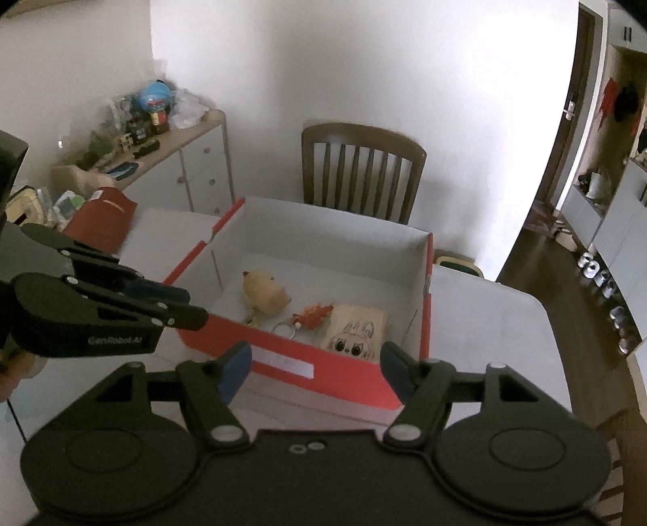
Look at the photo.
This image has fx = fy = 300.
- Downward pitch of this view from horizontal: 42 deg
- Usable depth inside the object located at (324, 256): 0.102 m
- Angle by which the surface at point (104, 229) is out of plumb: 54 deg
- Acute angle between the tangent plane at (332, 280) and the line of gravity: 89 deg
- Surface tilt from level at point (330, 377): 87 deg
